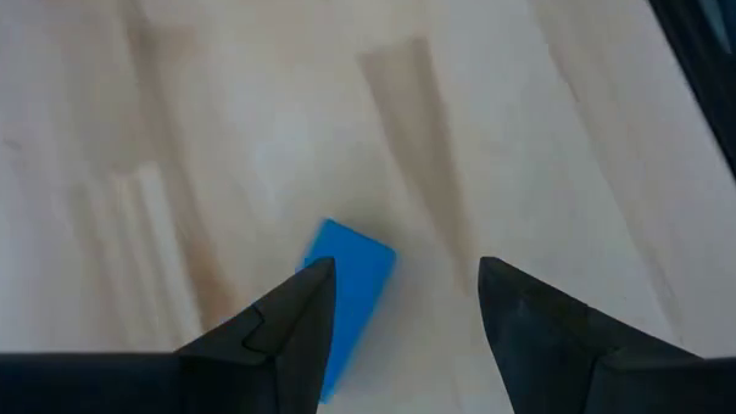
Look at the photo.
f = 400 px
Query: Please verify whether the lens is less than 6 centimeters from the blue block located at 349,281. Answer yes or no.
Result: no
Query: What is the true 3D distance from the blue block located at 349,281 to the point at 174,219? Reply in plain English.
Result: Straight line: 7.8 centimeters.
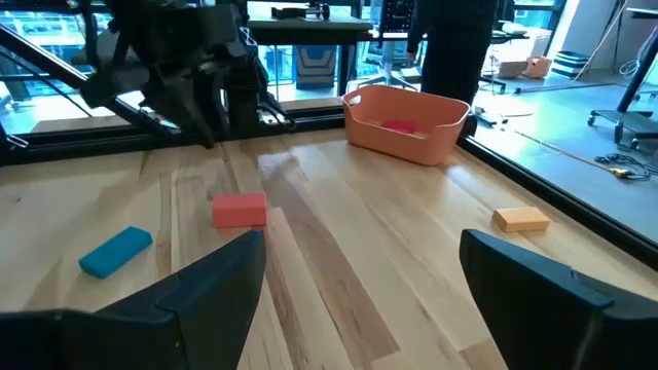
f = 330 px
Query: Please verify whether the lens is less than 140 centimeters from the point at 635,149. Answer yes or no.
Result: no
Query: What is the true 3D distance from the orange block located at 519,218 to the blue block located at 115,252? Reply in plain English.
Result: Straight line: 45.9 centimeters.
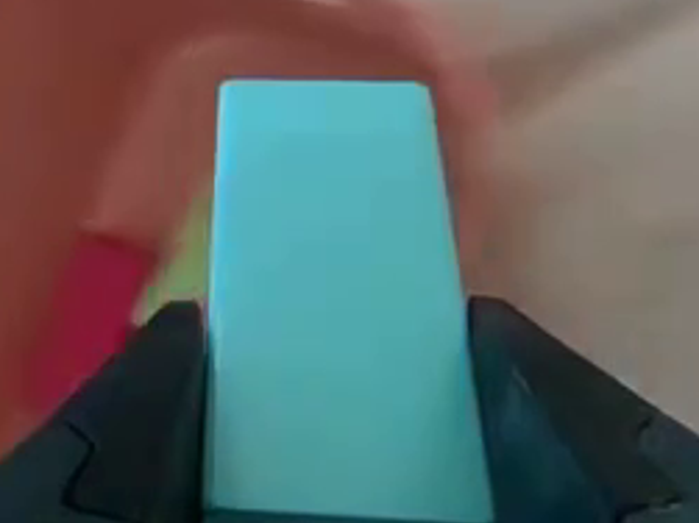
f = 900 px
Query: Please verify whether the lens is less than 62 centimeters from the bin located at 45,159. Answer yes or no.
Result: yes
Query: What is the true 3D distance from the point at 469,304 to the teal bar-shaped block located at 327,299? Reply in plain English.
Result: Straight line: 1.7 centimeters.
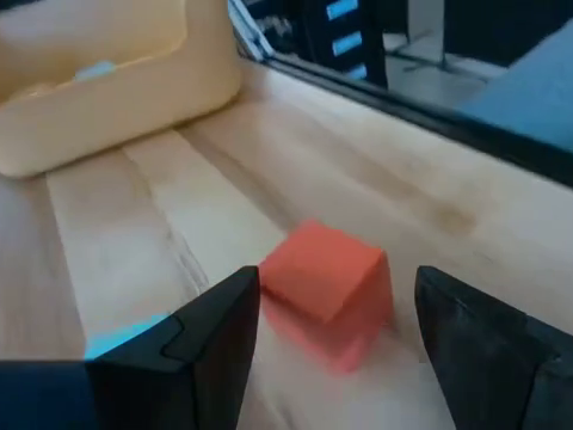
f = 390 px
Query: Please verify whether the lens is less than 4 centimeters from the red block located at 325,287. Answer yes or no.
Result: no
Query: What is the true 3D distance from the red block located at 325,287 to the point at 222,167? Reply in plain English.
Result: Straight line: 13.4 centimeters.
